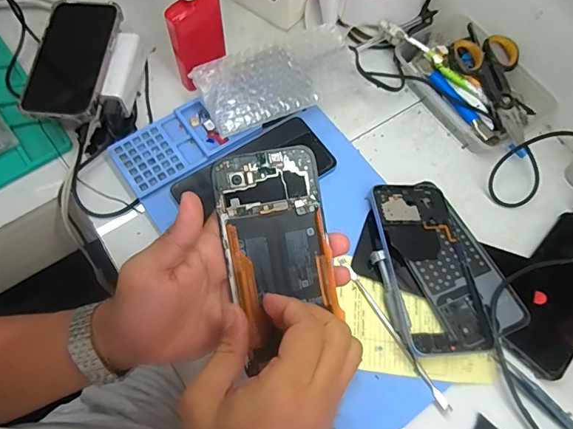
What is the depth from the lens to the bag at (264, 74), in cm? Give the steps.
Edges: (202, 105), (348, 49)
Real size across the view ≈ 16.6 cm
Size in the image = √((348 - 202)² + (105 - 49)²) = 156 px
Focal length ≈ 440 px
Distance from the camera = focal length × real size / size in the image = 440 × 16.6 / 156 = 46.8 cm
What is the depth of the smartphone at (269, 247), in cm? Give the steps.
Edges: (225, 157), (263, 367)
Real size across the view ≈ 15.7 cm
Size in the image = √((263 - 225)² + (367 - 157)²) = 213 px
Distance from the camera = focal length × real size / size in the image = 440 × 15.7 / 213 = 32.4 cm
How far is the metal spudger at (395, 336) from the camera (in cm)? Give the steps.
Edges: (341, 256), (449, 411)
Real size across the view ≈ 17.1 cm
Size in the image = √((449 - 341)² + (411 - 256)²) = 189 px
Distance from the camera = focal length × real size / size in the image = 440 × 17.1 / 189 = 39.8 cm
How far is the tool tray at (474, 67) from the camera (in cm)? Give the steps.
Edges: (433, 24), (518, 144)
Real size across the view ≈ 16.7 cm
Size in the image = √((518 - 433)² + (144 - 24)²) = 147 px
Distance from the camera = focal length × real size / size in the image = 440 × 16.7 / 147 = 50.0 cm
